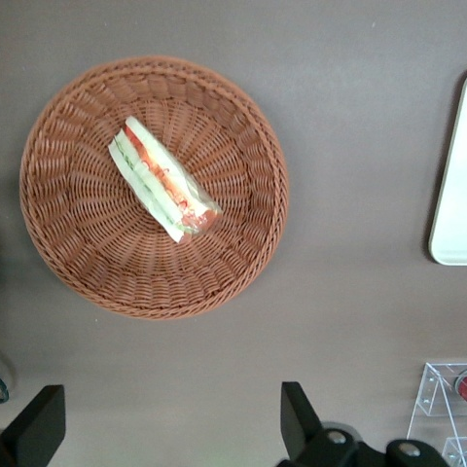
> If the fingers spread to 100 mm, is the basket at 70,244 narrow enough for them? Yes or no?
no
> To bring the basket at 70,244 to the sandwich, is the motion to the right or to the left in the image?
right
